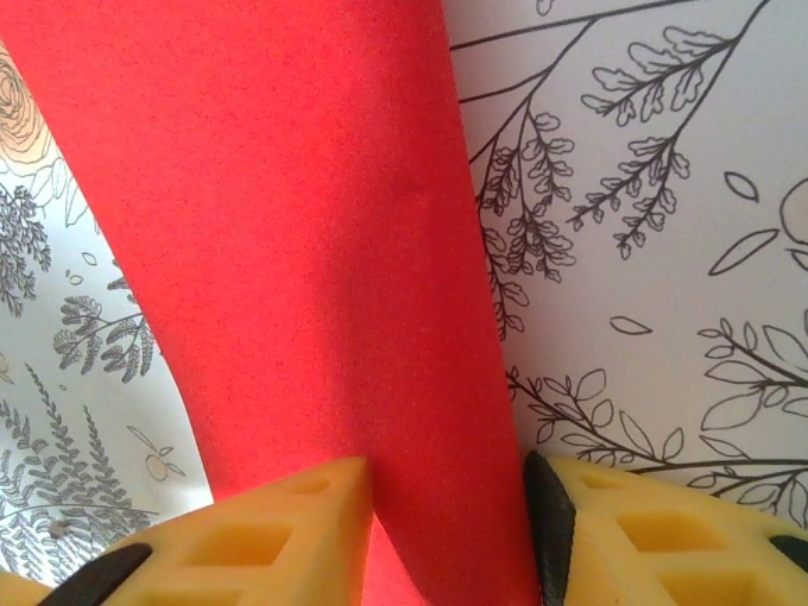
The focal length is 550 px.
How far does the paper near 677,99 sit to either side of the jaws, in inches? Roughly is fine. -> 1 in right
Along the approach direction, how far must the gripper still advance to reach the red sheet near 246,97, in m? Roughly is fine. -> 0.03 m
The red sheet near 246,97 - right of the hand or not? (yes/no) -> No
